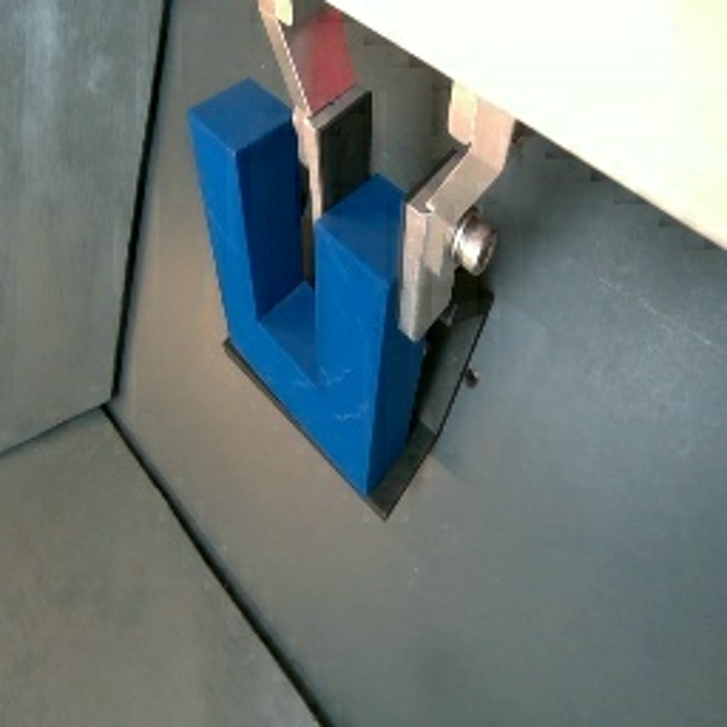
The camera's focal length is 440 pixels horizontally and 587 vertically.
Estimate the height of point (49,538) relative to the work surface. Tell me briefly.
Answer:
Point (49,538) is 6.2 cm above the work surface.
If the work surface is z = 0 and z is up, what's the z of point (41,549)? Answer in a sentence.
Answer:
Relative to the work surface, the height of point (41,549) is 6.9 cm.
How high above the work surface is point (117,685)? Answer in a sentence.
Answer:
Measured up from the work surface, point (117,685) is at 6.8 cm.
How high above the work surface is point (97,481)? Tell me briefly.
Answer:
Point (97,481) is 2.8 cm above the work surface.
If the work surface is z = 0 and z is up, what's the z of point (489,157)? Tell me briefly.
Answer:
Point (489,157) is 9.7 cm above the work surface.
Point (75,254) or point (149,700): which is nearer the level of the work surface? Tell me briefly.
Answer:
Of point (75,254) and point (149,700), point (75,254) is lower.
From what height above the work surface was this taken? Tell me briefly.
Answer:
The lens's height over the work surface is 20.3 cm.
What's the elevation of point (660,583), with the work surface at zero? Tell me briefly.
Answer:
Point (660,583) is 0.0 cm above the work surface.
